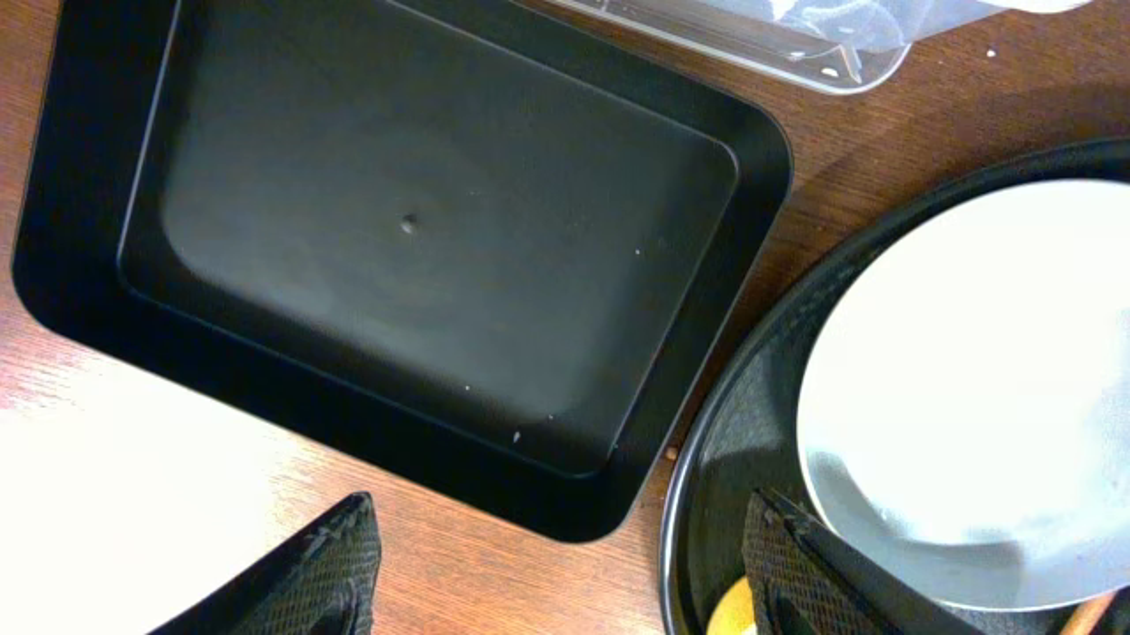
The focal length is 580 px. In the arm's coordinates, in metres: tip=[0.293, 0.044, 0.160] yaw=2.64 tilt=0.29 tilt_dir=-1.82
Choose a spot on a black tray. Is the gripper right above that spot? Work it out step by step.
Black tray: at (398, 214)
Going straight down, the gripper lands at: (591, 327)
Error right in the picture: about -0.088 m
Error up in the picture: about 0.050 m
Picture right, in the arm's axes = (cos(yaw), sin(yaw)) = (cos(2.64), sin(2.64)) = (-0.877, 0.481)
Picture up, in the arm's axes = (-sin(yaw), cos(yaw)) = (-0.481, -0.877)
Move = error right * picture right + error up * picture up = -0.088 * (-0.877, 0.481) + 0.050 * (-0.481, -0.877) = (0.053, -0.086) m
Target = tip + move = (0.293, 0.044) + (0.053, -0.086) = (0.346, -0.042) m
Distance to move = sqrt(0.053^2 + (-0.086)^2) = 0.101 m
Lined up (within 0.02 m)? 0.101 >= 0.02, so no
